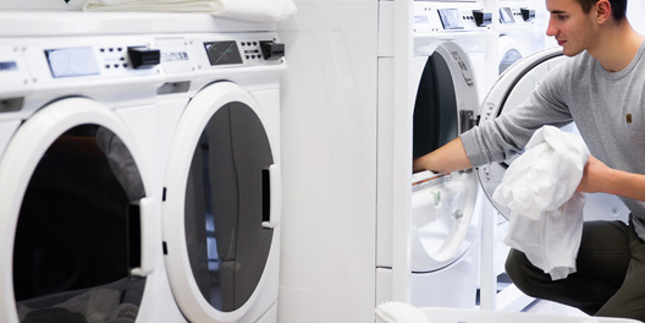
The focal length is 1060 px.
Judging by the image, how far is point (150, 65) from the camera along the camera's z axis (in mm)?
2136

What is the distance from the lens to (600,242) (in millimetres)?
2810

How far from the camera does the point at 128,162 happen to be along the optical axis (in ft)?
6.79

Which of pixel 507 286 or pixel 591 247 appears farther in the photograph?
pixel 507 286

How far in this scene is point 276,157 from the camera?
2703 millimetres

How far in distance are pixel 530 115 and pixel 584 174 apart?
41 cm

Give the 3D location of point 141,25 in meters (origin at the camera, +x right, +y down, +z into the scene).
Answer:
(-0.37, -0.28, 2.18)

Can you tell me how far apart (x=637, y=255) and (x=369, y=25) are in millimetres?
912

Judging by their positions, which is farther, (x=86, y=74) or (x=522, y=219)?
(x=522, y=219)

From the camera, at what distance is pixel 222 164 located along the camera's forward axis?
2.46 meters

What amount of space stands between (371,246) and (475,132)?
0.44 metres

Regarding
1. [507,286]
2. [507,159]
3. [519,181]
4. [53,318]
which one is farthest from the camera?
[507,286]

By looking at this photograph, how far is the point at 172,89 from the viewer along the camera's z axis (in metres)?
2.32

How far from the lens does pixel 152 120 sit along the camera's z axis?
7.18 feet

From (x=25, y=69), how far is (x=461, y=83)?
1712mm

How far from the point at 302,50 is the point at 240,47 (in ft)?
0.98

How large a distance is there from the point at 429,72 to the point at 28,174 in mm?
1686

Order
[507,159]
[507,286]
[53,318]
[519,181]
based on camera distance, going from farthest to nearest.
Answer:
1. [507,286]
2. [507,159]
3. [519,181]
4. [53,318]

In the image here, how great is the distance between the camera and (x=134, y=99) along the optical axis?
212cm

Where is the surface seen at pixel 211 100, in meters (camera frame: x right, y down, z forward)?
(-0.25, -0.13, 2.37)

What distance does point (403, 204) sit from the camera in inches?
108

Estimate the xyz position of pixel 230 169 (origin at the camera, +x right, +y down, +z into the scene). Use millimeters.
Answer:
(-214, 18, 2484)

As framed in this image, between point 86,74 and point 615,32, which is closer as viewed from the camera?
point 86,74
